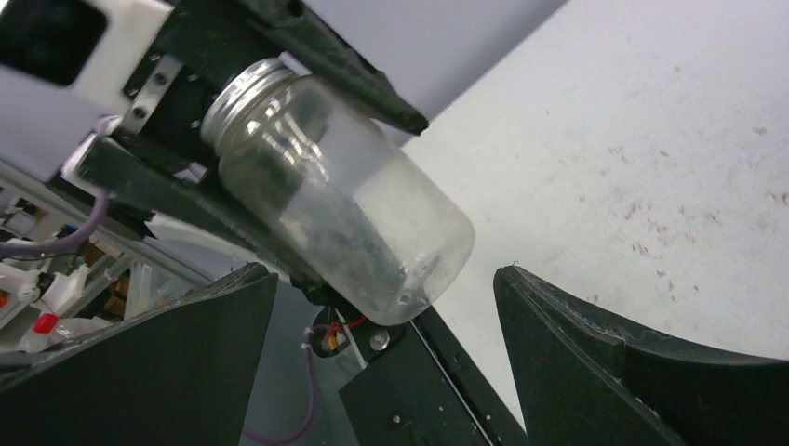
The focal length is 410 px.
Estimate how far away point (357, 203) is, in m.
0.167
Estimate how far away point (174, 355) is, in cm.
8.1
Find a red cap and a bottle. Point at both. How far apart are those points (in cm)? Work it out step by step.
Red cap: pixel (47, 320), depth: about 64.4 cm
Bottle: pixel (316, 172), depth: about 16.4 cm
Gap across the image: about 55.4 cm
Depth gap = 64.4 - 16.4 = 48.0 cm
Straight-line distance = sqrt(gap across the image^2 + depth gap^2) = sqrt(55.4^2 + 48.0^2) = 73.3 cm
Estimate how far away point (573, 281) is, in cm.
46.6
